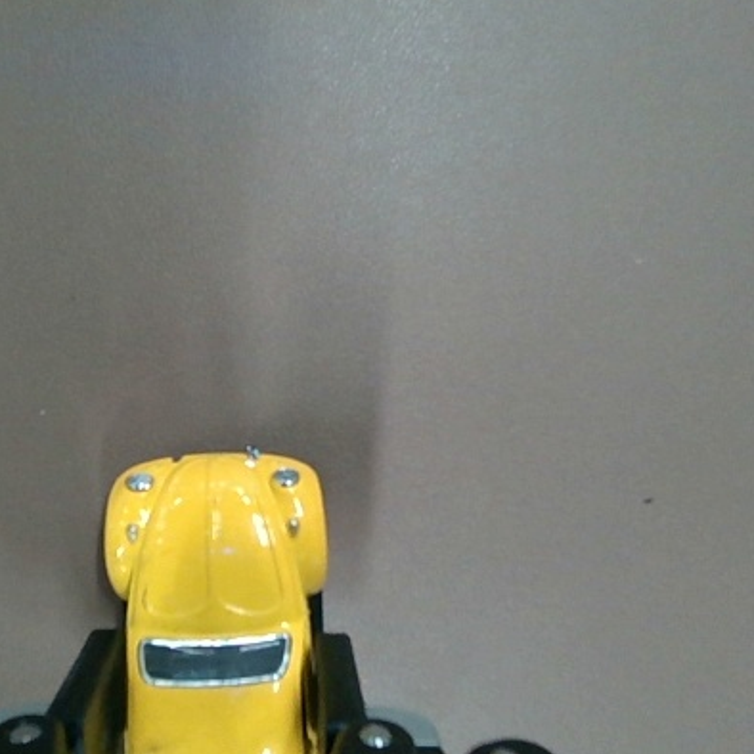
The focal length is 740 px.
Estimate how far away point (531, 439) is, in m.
0.177
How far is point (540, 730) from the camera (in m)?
0.180
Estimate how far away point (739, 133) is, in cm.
17.7
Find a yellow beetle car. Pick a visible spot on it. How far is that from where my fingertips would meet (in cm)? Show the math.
Where the fingertips would meet: at (224, 674), depth ≈ 16.4 cm
Yellow beetle car: at (215, 534), depth ≈ 14.4 cm
Forward = object depth - fingertip depth = 14.4 - 16.4 = -2.0 cm
Right of the fingertips ≈ 0.0 cm
Down from the fingertips ≈ -3.4 cm
Total distance = √(forward² + right² + down²) = √((-2.0)² + 0.0² + (-3.4)²) = 3.9 cm
